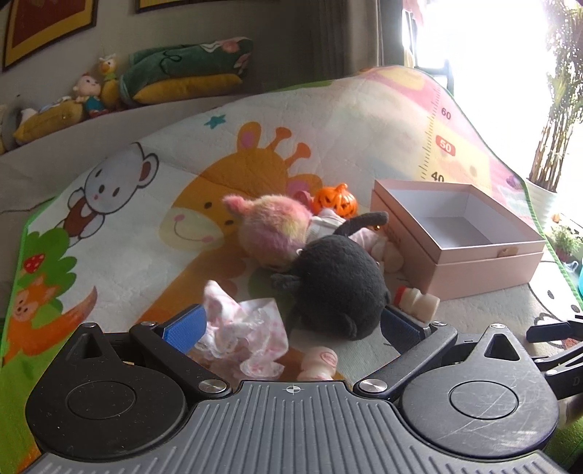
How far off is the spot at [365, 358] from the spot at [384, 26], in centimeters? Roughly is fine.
103 cm
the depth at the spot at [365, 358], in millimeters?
207 mm
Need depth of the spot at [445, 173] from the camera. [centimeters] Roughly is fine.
48 cm
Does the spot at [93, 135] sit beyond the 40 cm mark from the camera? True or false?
True
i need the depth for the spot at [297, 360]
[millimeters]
205 mm
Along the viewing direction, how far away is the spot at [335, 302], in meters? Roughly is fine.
0.19 m
